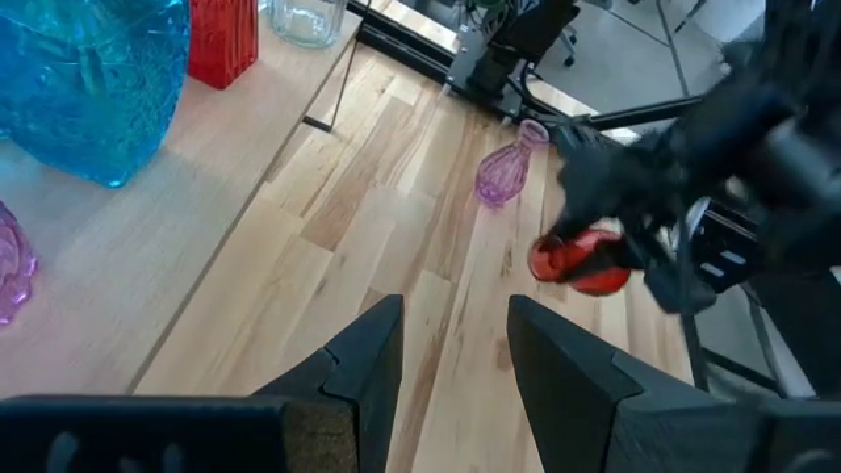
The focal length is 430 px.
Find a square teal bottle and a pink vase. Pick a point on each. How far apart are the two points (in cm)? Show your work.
Square teal bottle: at (92, 51), depth ≈ 15.6 cm
Pink vase: at (503, 168), depth ≈ 51.6 cm
Gap across the image ≈ 22.1 cm
Depth gap = 51.6 − 15.6 = 36.0 cm
Distance = √(gap across the image² + depth gap²) = √(22.1² + 36.0²) = 42.2 cm
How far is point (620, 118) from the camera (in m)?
0.644
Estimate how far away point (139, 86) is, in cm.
18.3
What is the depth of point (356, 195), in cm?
47.6
